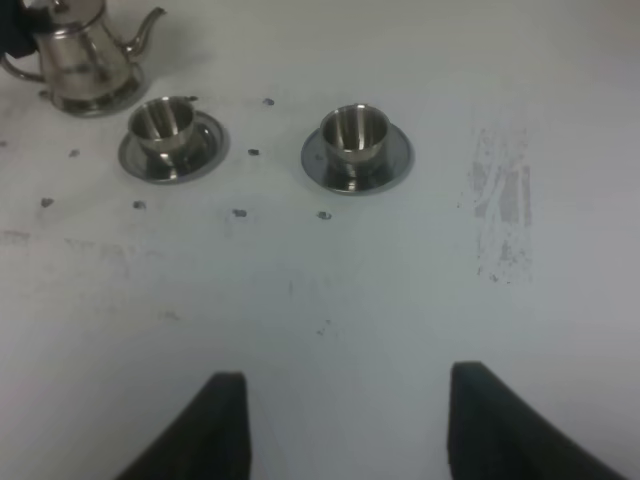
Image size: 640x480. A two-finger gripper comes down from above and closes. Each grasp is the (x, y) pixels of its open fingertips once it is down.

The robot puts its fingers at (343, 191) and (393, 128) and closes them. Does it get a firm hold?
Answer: Yes

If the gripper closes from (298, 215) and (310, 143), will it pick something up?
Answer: No

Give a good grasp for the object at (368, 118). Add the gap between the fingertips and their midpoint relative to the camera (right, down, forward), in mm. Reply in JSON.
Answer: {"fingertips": [[306, 165], [407, 154]], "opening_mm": 86, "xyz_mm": [33, -72, 510]}

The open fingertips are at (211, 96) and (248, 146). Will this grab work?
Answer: No

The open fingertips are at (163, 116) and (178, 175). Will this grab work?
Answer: Yes

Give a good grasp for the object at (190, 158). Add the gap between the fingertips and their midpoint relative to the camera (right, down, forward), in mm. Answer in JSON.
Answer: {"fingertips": [[123, 158], [218, 130]], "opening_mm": 87, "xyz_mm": [-131, -89, 541]}

